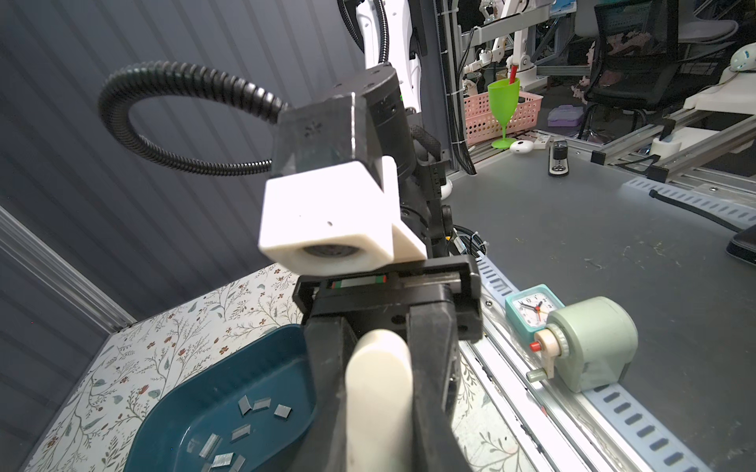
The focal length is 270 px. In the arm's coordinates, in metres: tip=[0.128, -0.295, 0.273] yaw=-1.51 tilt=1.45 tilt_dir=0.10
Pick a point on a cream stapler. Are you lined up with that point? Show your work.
Cream stapler: pixel (378, 388)
Going straight down, the gripper lands at: (376, 389)
Error right in the image ~ 0.004 m
Error up in the image ~ -0.005 m
Image right, in the arm's axes = (cos(yaw), sin(yaw)) = (cos(-1.51), sin(-1.51)) = (0.061, -0.998)
Image up, in the arm's axes = (-sin(yaw), cos(yaw)) = (0.998, 0.061)
Move = error right * image right + error up * image up = 0.004 * (0.061, -0.998) + (-0.005) * (0.998, 0.061) = (-0.005, -0.004) m
Goal = tip + move = (0.128, -0.295) + (-0.005, -0.004) = (0.123, -0.299) m
Distance to move = sqrt((-0.005)**2 + (-0.004)**2) = 0.006 m
Lined up (within 0.02 m)? 0.006 < 0.02, so yes
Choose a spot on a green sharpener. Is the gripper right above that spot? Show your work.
Green sharpener: pixel (588, 343)
Going straight down, the gripper lands at: (376, 389)
Error right in the image ~ 0.155 m
Error up in the image ~ 0.106 m
Image right, in the arm's axes = (cos(yaw), sin(yaw)) = (cos(-1.51), sin(-1.51)) = (0.061, -0.998)
Image up, in the arm's axes = (-sin(yaw), cos(yaw)) = (0.998, 0.061)
Move = error right * image right + error up * image up = 0.155 * (0.061, -0.998) + 0.106 * (0.998, 0.061) = (0.115, -0.148) m
Goal = tip + move = (0.128, -0.295) + (0.115, -0.148) = (0.243, -0.443) m
Distance to move = sqrt(0.115**2 + (-0.148)**2) = 0.187 m
Lined up (within 0.02 m)? 0.187 >= 0.02, so no
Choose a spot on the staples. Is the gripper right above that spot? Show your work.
Staples: pixel (246, 408)
Going straight down, the gripper lands at: (376, 389)
Error right in the image ~ -0.286 m
Error up in the image ~ 0.144 m (measured parallel to the ground, though from here the point appears below the landing spot)
Image right, in the arm's axes = (cos(yaw), sin(yaw)) = (cos(-1.51), sin(-1.51)) = (0.061, -0.998)
Image up, in the arm's axes = (-sin(yaw), cos(yaw)) = (0.998, 0.061)
Move = error right * image right + error up * image up = -0.286 * (0.061, -0.998) + 0.144 * (0.998, 0.061) = (0.126, 0.294) m
Goal = tip + move = (0.128, -0.295) + (0.126, 0.294) = (0.254, -0.001) m
Distance to move = sqrt(0.126**2 + 0.294**2) = 0.320 m
Lined up (within 0.02 m)? 0.320 >= 0.02, so no
